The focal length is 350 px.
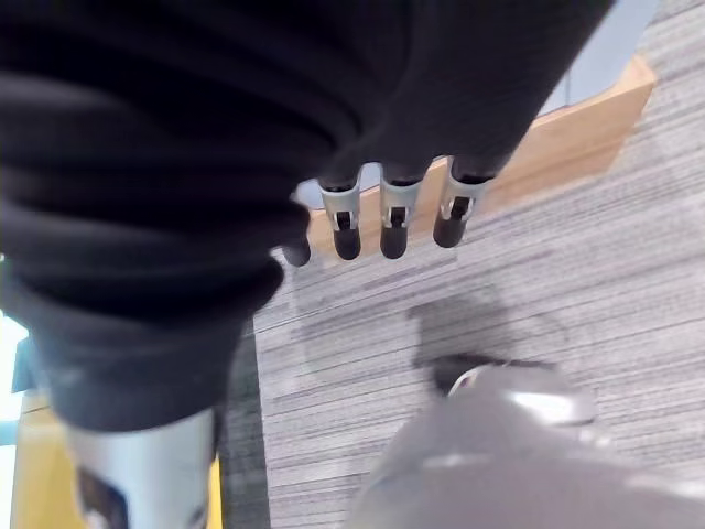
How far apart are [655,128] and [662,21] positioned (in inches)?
7.79

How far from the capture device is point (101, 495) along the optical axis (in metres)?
0.09

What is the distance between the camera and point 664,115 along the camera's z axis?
520mm

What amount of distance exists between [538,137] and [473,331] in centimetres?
28.9

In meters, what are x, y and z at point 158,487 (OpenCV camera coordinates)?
(-0.045, 0.052, 0.088)

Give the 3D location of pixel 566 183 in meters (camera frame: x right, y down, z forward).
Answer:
(0.348, -0.147, 0.526)

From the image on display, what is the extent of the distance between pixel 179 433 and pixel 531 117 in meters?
0.12

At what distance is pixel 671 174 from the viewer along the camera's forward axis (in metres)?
0.50

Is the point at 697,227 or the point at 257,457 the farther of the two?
the point at 257,457

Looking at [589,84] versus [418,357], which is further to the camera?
[418,357]

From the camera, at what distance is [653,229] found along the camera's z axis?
0.49m

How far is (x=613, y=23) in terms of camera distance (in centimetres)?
29.5

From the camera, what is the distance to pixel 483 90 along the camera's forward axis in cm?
7.9

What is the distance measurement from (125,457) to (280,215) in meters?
0.07

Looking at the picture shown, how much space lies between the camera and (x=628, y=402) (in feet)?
1.54

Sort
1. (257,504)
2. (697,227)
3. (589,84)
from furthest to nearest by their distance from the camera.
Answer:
(257,504) > (697,227) > (589,84)

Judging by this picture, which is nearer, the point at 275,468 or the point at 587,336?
the point at 587,336

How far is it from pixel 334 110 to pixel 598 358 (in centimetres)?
58.1

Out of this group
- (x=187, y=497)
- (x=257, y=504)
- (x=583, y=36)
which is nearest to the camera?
(x=583, y=36)

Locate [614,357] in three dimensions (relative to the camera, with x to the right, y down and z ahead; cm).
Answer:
(38.7, 10.6, 48.5)

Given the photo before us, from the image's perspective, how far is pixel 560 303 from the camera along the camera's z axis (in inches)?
20.48

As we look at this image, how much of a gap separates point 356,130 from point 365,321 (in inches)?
22.42

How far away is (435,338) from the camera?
57.9 cm
